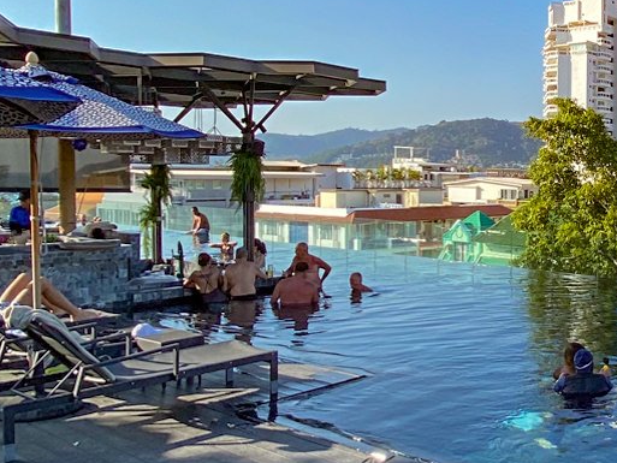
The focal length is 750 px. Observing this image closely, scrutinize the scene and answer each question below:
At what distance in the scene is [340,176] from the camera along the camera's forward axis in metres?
73.7

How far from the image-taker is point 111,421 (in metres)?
6.67

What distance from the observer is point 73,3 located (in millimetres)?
17275

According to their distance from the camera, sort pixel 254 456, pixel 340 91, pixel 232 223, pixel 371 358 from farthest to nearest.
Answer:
pixel 232 223 > pixel 340 91 > pixel 371 358 > pixel 254 456

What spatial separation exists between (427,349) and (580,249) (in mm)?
8677

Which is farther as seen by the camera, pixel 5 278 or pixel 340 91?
pixel 340 91

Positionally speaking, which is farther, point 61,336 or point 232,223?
point 232,223

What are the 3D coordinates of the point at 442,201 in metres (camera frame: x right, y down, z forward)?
(10.35, -2.27, 56.82)

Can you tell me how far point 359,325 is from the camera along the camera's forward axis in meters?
12.7

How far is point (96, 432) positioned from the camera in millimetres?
6386

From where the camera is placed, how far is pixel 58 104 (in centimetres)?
563

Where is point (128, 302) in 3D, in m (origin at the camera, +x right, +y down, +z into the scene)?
(-2.89, 1.20, 14.16)

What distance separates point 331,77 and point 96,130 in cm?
676

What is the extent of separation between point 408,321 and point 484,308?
1964 millimetres

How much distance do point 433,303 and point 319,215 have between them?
1553 cm

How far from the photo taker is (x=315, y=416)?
7557mm

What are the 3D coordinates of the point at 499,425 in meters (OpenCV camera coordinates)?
(1.95, 1.97, 7.49)

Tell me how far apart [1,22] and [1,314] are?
5578 millimetres

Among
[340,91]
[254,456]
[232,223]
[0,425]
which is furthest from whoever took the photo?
[232,223]

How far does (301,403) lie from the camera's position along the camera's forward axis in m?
7.98

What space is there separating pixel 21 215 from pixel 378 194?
44251mm

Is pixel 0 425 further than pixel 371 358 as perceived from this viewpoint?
No

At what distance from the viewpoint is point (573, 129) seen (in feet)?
59.4
